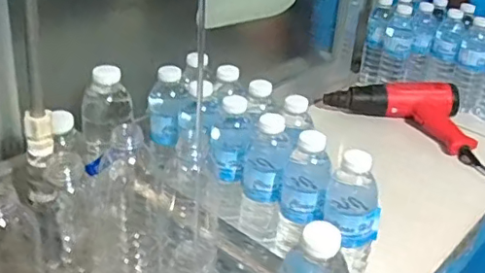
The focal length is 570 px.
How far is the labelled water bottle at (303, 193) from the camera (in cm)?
69.8
